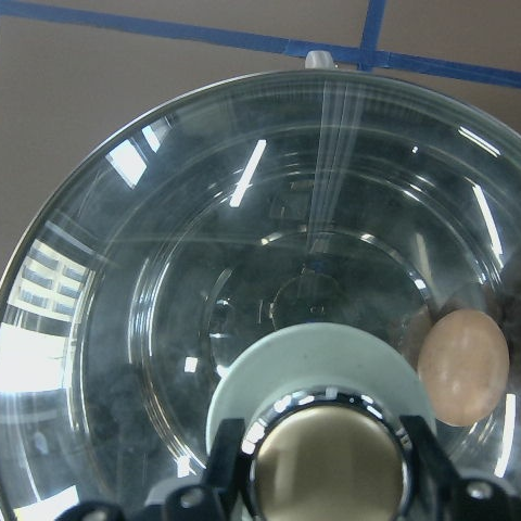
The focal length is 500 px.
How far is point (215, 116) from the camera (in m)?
0.19
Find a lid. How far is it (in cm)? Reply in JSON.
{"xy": [269, 203], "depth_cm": 25.4}
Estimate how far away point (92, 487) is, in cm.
20.4
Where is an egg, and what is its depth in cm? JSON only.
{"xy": [465, 353], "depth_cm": 24.6}
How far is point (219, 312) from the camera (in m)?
0.28
